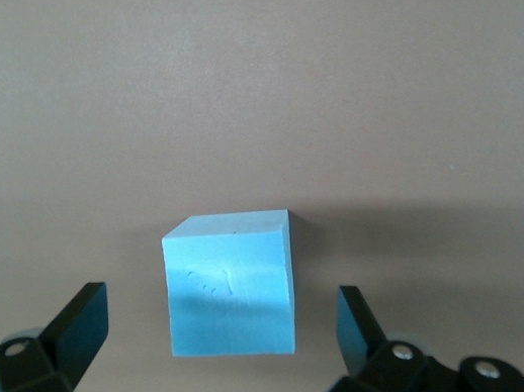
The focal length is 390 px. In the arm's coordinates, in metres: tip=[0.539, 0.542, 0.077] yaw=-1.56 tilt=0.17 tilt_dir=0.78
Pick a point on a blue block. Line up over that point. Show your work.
Blue block: pixel (229, 283)
Going straight down, the gripper lands at: (232, 278)
Gap right in the picture ≈ -0.001 m
Gap up in the picture ≈ -0.002 m
Picture right, in the arm's axes = (cos(yaw), sin(yaw)) = (cos(-1.56), sin(-1.56)) = (0.011, -1.000)
Picture up, in the arm's axes = (-sin(yaw), cos(yaw)) = (1.000, 0.011)
Move = gap right * picture right + gap up * picture up = -0.001 * (0.011, -1.000) + (-0.002) * (1.000, 0.011) = (-0.002, 0.001) m
New position = tip + move = (0.539, 0.542) + (-0.002, 0.001) = (0.537, 0.543) m
Length of the move = sqrt((-0.002)^2 + 0.001^2) = 0.002 m
Lined up to begin with (within 0.02 m)? 0.002 < 0.02, so yes
